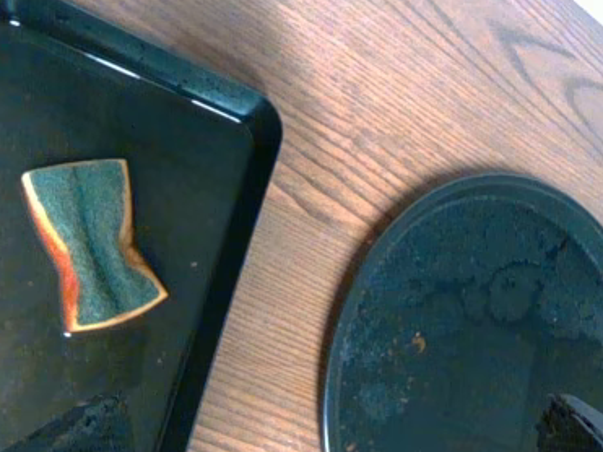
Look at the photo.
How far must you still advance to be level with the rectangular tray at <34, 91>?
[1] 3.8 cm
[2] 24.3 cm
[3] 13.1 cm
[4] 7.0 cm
[2]
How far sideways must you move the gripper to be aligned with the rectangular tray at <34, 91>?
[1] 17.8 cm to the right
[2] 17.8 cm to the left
[2]
